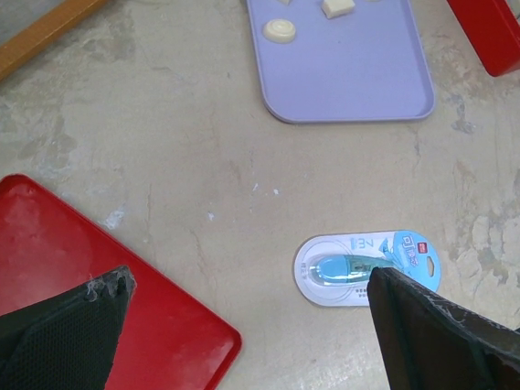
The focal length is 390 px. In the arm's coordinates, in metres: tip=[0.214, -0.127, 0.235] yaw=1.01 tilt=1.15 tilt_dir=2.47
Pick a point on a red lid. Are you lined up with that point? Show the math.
Red lid: pixel (23, 260)
Where the gripper would land if it went straight down: (205, 307)
Gap right in the image ≈ -0.153 m
Gap up in the image ≈ 0.034 m
Image right, in the arm's axes = (cos(yaw), sin(yaw)) = (cos(1.01), sin(1.01)) = (0.532, 0.847)
Image up, in the arm's axes = (-sin(yaw), cos(yaw)) = (-0.847, 0.532)
Move = gap right × image right + gap up × image up = -0.153 × (0.532, 0.847) + 0.034 × (-0.847, 0.532) = (-0.110, -0.112) m
New position = tip + move = (0.214, -0.127) + (-0.110, -0.112) = (0.104, -0.239) m
Length of the move = √((-0.110)² + (-0.112)²) = 0.157 m
Lined up (within 0.02 m)? 0.157 ≥ 0.02, so no
